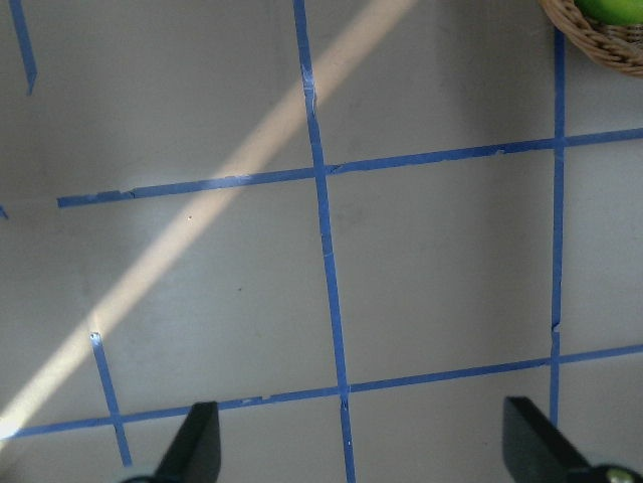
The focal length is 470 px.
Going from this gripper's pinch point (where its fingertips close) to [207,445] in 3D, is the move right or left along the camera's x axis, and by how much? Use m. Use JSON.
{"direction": "left", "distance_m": 0.044}

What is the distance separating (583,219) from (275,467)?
429 mm

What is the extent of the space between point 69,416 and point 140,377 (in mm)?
90

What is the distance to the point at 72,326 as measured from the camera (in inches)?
18.63

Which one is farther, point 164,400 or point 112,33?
point 164,400

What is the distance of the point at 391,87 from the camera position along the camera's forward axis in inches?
17.06

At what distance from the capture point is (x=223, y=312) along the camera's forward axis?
48.0cm

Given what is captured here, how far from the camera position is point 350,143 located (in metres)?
0.44

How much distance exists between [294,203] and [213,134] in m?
0.10

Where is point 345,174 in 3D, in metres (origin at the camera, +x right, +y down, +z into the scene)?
(0.021, -0.065, 0.452)

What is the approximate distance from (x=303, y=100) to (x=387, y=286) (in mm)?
203

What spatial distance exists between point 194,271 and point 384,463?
0.31 metres

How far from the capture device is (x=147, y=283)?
46.6 cm

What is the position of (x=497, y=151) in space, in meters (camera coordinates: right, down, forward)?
(0.170, -0.088, 0.456)

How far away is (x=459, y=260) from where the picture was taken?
48.2 centimetres

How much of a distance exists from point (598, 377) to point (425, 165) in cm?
32.3

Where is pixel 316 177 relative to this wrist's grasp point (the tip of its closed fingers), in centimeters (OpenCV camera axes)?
(-1.8, -11.9, 29.0)

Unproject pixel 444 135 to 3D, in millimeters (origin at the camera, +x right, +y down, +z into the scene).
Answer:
(116, -102, 448)

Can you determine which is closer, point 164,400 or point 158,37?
point 158,37

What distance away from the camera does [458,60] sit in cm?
43.2

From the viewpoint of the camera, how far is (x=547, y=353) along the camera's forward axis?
0.52 meters

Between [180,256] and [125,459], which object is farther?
[125,459]

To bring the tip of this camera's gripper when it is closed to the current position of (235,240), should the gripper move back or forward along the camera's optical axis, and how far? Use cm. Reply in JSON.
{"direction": "forward", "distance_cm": 30.1}

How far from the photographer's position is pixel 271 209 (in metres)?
0.46

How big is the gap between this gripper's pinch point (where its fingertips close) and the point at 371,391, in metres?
0.37

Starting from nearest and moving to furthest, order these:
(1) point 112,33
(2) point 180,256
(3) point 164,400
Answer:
(1) point 112,33, (2) point 180,256, (3) point 164,400

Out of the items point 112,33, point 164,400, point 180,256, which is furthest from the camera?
point 164,400
